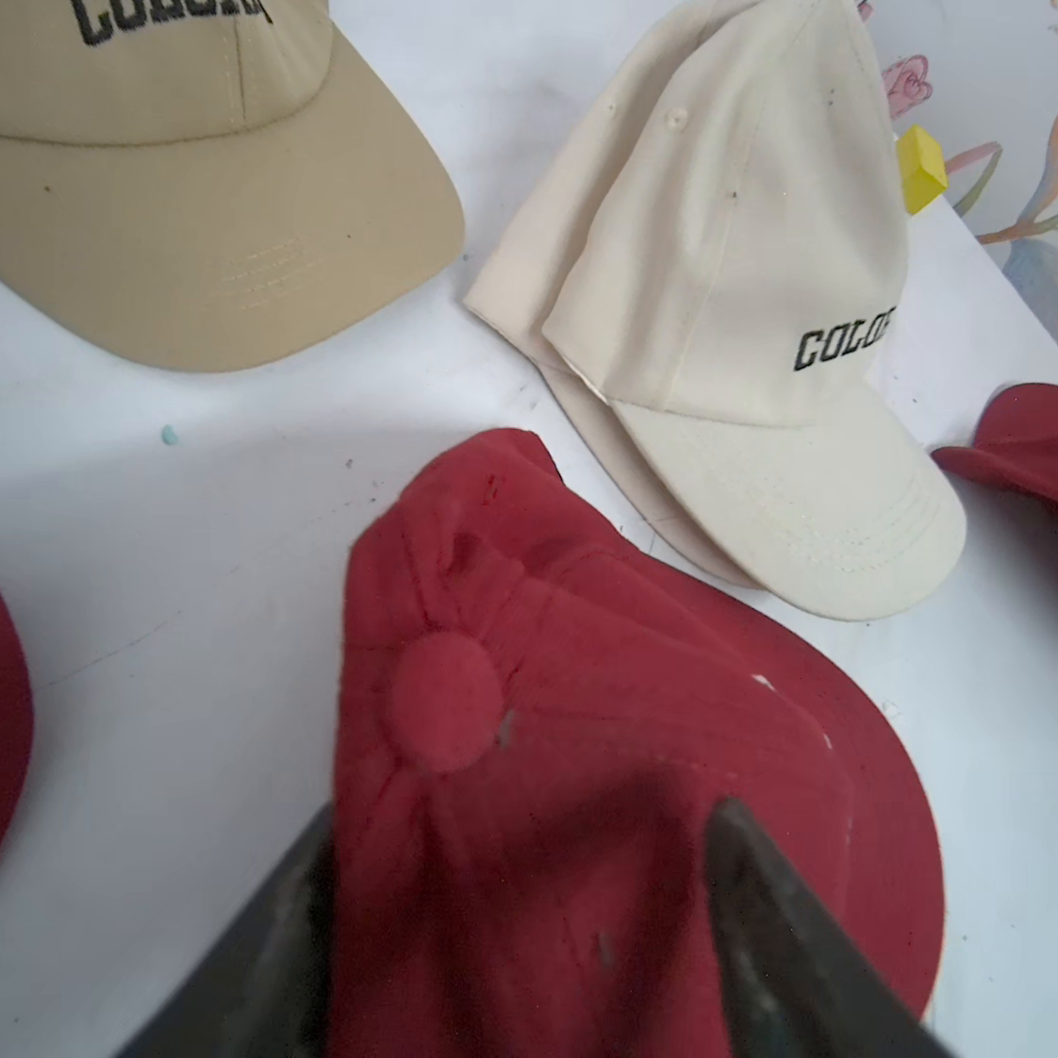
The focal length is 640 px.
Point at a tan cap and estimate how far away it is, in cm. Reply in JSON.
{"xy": [723, 313], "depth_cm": 22.2}
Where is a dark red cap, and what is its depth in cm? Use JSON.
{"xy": [1037, 447], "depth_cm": 35.0}
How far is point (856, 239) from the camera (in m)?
0.23
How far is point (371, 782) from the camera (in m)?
0.10
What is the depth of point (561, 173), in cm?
24.4
